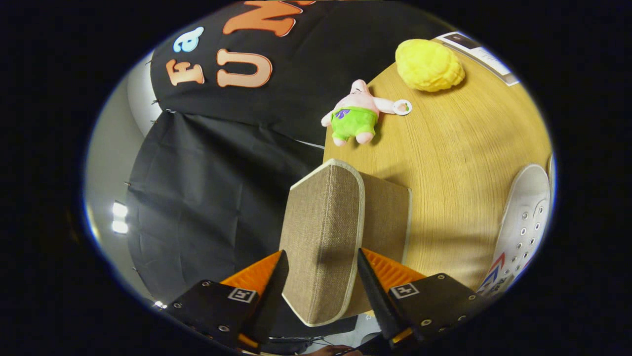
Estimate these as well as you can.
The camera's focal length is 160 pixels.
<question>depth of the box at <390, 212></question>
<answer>23.4 cm</answer>
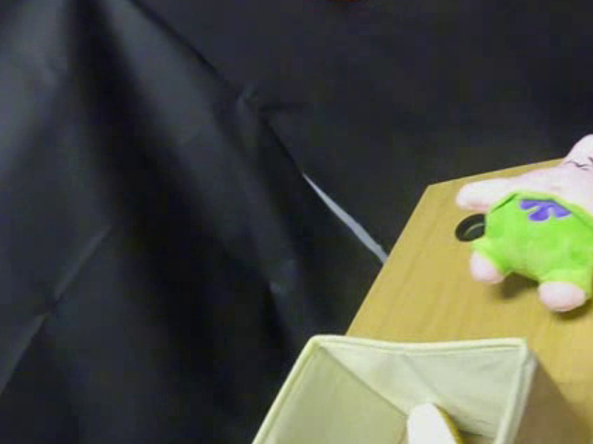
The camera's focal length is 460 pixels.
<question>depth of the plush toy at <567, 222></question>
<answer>37.6 cm</answer>
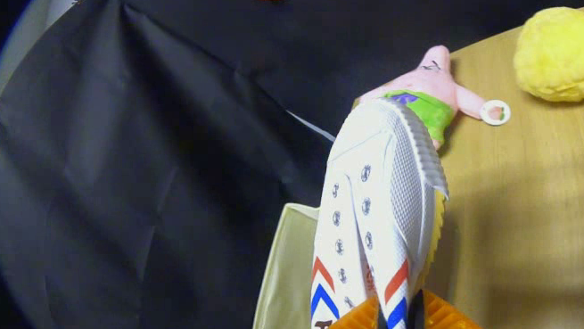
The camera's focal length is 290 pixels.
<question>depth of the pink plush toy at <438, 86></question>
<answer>43.0 cm</answer>
